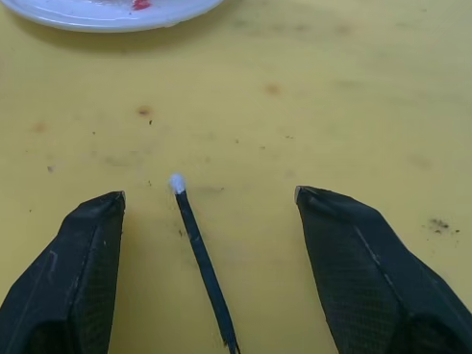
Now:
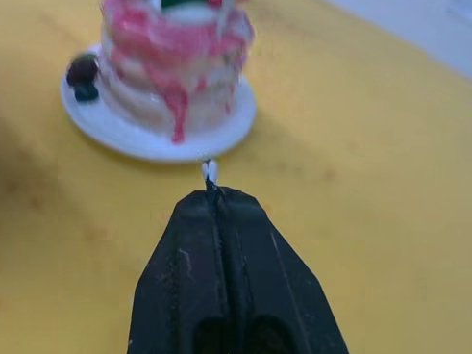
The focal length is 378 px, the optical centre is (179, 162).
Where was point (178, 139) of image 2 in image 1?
[141, 2]
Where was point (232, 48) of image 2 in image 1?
out of view
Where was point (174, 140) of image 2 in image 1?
[136, 5]
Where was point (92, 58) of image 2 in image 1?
out of view
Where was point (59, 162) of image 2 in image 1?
out of view
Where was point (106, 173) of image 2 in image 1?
[57, 61]
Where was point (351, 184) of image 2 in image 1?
[371, 34]
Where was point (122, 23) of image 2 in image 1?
out of view
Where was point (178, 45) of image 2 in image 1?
out of view
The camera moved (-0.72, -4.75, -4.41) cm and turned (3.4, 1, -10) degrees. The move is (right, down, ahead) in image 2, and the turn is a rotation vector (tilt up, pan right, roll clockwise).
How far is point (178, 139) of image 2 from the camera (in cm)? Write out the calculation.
Same point in image 1: (141, 2)
Lens distortion: small
Corrected for the turn = (141, 2) rotated by (-3.4, -1, 10) degrees = (161, 23)
Disparity in y = 23 - 139 = -116 px
Pixels from centre = 23 - 162 = -139 px
Depth = (focal length × move down - pixels from centre × move ahead) / disparity = (378 × (-4.75) - (-139) × (-4.41)) / (-116) = (-1795.5 - 612.99) / (-116) = -2408.49 / (-116) = 20.8 cm
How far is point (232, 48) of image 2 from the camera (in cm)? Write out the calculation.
Same point in image 1: out of view, so can't triangulate
Depth by eye ≈ 18.5 cm
